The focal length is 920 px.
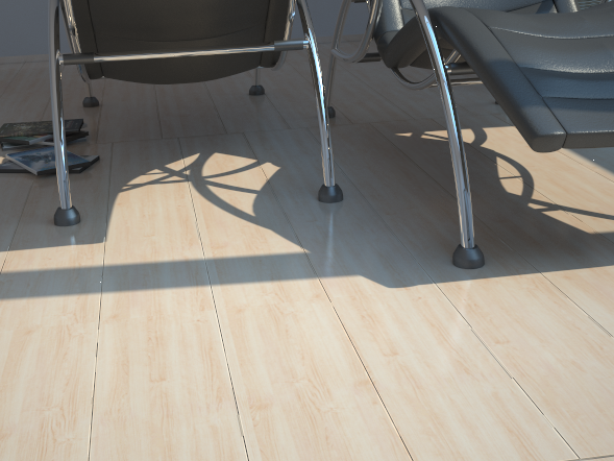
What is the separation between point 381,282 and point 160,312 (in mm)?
506

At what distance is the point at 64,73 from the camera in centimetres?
512

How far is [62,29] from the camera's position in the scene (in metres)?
5.56

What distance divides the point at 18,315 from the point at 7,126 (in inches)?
69.3

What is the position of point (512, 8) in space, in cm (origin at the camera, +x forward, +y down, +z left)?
(313, -74, -68)

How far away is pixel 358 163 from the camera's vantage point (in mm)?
3104

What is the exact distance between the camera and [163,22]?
2.84m

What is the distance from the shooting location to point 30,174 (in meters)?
3.12

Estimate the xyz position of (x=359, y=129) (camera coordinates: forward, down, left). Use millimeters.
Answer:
(3568, -385, -199)

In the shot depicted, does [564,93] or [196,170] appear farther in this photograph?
[196,170]

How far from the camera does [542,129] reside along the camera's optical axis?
1955 millimetres

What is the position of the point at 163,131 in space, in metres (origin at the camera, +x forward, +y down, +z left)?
(3.66, -0.39, 0.57)

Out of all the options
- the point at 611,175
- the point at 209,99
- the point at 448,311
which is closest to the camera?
the point at 448,311

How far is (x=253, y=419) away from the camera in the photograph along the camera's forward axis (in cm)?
156

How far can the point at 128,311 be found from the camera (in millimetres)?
2004

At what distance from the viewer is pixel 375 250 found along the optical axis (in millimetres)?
2309

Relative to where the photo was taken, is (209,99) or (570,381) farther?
(209,99)

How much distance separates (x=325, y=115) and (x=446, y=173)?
473mm

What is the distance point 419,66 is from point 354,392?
157 centimetres

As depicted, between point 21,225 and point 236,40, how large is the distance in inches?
37.2

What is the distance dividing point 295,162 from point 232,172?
0.23 metres

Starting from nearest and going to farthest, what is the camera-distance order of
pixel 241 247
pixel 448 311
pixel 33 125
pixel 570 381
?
pixel 570 381
pixel 448 311
pixel 241 247
pixel 33 125

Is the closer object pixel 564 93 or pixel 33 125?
pixel 564 93
